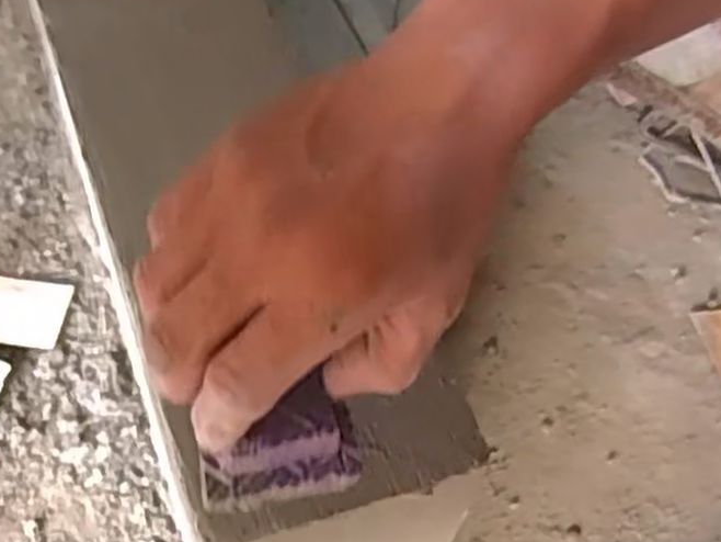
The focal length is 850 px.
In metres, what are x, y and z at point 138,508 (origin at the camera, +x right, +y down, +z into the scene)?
(-0.273, 0.292, 1.008)

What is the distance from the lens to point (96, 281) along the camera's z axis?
118.6cm

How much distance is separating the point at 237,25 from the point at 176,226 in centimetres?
27.9

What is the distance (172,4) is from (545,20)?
326 millimetres

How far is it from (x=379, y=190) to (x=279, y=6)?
966 mm

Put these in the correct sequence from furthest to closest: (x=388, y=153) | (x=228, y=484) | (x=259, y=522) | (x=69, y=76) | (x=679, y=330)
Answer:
(x=679, y=330), (x=69, y=76), (x=259, y=522), (x=228, y=484), (x=388, y=153)

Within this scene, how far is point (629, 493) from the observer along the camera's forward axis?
111.4cm

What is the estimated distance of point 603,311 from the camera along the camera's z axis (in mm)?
1274

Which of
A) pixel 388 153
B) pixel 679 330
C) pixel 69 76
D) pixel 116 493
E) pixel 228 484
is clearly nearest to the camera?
pixel 388 153

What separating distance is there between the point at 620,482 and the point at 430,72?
3.160 feet

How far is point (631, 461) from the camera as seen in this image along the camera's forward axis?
1.140 meters

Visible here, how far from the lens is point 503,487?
1.088 meters

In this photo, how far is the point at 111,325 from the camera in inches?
45.35

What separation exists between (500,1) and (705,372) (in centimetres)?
106.9

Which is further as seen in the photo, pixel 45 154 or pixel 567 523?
pixel 45 154

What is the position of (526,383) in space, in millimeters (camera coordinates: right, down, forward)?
(230, 158, 1190)

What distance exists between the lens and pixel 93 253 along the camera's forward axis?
1198 mm

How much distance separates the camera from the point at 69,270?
119.8cm

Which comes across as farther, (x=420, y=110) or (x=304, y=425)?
(x=304, y=425)

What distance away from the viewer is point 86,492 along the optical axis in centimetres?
102.8

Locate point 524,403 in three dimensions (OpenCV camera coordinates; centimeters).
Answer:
(22.4, 18.3, 117.5)

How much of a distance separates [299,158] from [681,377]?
42.29 inches

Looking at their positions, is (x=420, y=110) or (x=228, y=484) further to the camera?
(x=228, y=484)
